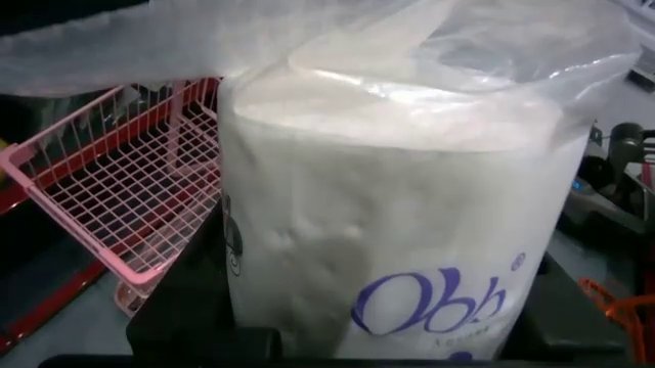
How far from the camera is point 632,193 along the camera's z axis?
127.6 centimetres

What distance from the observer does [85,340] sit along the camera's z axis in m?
0.921

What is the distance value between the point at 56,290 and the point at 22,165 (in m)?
0.581

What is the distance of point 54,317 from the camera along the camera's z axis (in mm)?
927

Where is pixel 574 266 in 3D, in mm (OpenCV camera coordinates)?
(893, 289, 1206)

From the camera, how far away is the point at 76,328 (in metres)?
0.929

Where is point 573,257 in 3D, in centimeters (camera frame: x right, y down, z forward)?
(90.1, 26.0, 122.3)

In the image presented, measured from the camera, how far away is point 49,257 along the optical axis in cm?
94.8

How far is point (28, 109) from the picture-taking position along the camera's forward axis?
720mm

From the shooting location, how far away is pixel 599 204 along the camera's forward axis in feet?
3.938

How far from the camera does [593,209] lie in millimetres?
1206

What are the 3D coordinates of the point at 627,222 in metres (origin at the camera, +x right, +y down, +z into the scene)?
(1.082, 0.130, 1.204)

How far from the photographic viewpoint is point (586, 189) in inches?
48.84
